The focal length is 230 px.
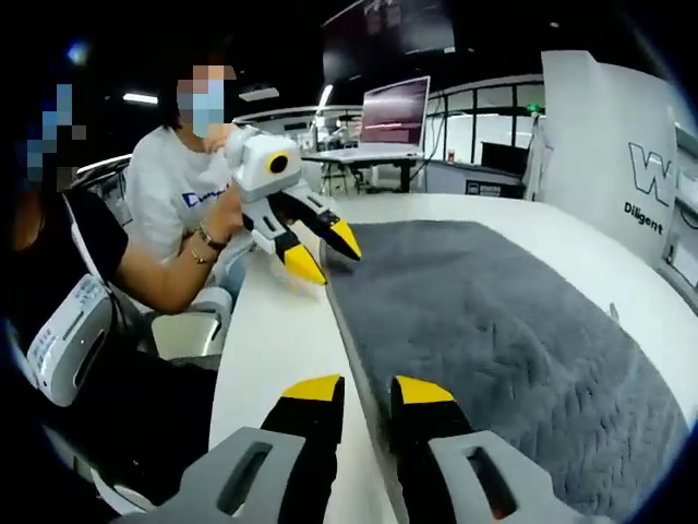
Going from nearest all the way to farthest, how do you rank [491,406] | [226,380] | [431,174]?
[491,406], [226,380], [431,174]

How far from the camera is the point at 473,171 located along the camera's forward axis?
75.93 inches

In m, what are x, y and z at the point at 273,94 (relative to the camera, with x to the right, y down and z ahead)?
(-1.994, -4.012, 3.763)

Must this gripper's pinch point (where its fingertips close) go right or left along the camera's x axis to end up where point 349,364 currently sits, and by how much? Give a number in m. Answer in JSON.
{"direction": "left", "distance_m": 0.020}

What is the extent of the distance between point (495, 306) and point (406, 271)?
112 millimetres

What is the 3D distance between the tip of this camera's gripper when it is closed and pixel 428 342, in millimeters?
65

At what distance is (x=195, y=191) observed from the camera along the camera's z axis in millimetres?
451

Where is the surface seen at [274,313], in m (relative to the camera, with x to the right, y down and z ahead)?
(-0.086, 0.041, 0.215)

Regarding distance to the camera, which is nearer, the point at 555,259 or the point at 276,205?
the point at 276,205

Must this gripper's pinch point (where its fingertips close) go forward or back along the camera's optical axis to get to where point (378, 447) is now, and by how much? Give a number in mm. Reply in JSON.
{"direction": "back", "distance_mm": 20}

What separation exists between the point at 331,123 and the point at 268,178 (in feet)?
20.147

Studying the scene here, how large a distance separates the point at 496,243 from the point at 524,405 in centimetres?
30.2

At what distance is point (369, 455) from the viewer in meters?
0.104

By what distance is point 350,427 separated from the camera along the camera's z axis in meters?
0.121

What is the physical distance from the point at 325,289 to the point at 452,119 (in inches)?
209.15

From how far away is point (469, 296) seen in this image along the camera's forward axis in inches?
8.94

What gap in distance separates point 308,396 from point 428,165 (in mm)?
2783

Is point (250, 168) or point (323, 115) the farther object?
point (323, 115)

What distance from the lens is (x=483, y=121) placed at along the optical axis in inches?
123.34

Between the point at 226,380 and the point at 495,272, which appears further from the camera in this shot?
the point at 495,272

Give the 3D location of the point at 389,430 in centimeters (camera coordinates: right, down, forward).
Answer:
(1.7, 9.7, 11.7)

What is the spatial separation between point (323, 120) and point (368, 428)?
252.50 inches

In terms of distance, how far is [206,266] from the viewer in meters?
0.318

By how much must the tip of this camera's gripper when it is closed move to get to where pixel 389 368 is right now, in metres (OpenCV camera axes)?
(0.009, 0.014, 0.029)

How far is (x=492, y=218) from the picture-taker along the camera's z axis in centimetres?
49.7

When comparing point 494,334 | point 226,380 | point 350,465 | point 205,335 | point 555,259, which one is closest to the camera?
point 350,465

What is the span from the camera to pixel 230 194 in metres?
0.267
